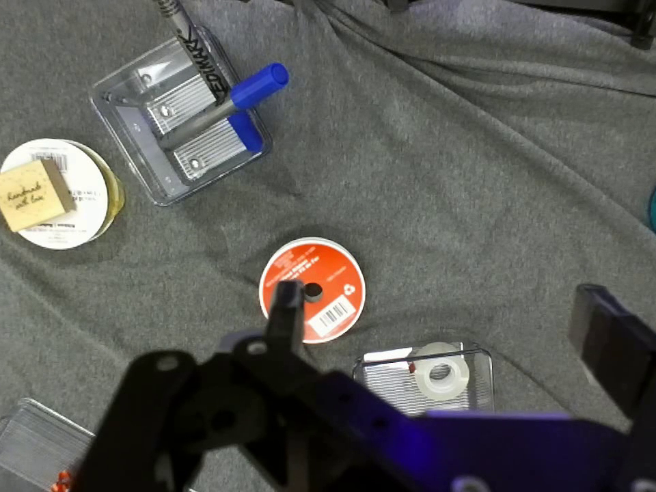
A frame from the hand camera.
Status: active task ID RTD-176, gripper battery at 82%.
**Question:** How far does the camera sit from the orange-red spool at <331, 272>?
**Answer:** ~47.6 centimetres

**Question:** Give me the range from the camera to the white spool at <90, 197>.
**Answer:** ~47.0 centimetres

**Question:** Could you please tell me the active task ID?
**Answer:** RTD-176

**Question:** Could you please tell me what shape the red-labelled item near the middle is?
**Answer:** Round, like a disc

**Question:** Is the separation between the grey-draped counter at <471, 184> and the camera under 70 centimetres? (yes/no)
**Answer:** Yes

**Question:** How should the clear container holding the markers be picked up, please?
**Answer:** Grip it gently by its sides and keep it level so the markers don't fall out.

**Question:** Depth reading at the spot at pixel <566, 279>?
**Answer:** ~50.2 centimetres

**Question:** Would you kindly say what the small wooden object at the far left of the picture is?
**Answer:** A wooden stamp block with script lettering

